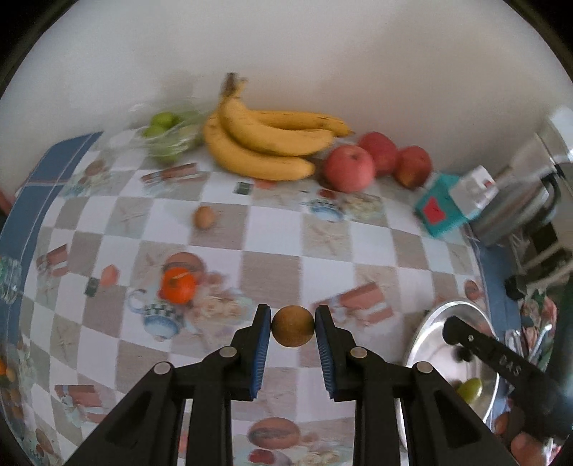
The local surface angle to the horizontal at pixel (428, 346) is 4 degrees.
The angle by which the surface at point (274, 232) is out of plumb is 90 degrees.
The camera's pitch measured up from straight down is 31 degrees.
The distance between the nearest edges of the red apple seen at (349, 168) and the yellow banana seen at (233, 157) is 15 millimeters.
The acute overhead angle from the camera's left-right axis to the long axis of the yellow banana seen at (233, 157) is 22 degrees.
